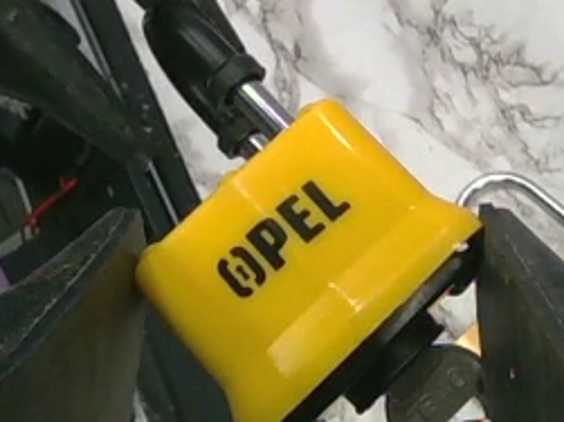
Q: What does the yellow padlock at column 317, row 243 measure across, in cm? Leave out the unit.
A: 4.1
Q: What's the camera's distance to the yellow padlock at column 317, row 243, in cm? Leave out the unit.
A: 13.2
